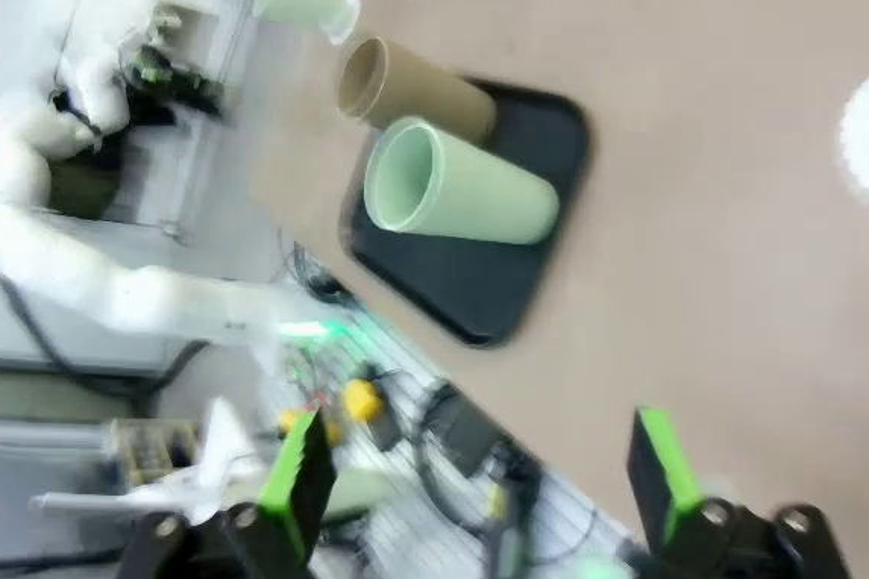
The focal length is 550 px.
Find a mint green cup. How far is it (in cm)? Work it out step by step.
Position in the image: (496, 206)
Edge pixels: (439, 235), (481, 151)
Size in the image = √((481 − 439)² + (235 − 151)²) = 94 px
Actual size ≈ 7.4 cm
Distance from the camera = focal length × actual size / size in the image = 550 × 7.4 / 94 = 43.3 cm
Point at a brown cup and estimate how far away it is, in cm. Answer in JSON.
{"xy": [389, 85], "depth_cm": 47.2}
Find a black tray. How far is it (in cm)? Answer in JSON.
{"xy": [472, 287], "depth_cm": 57.4}
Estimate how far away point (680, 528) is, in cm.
8.7
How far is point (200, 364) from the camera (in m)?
3.331
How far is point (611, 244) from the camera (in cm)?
46.6
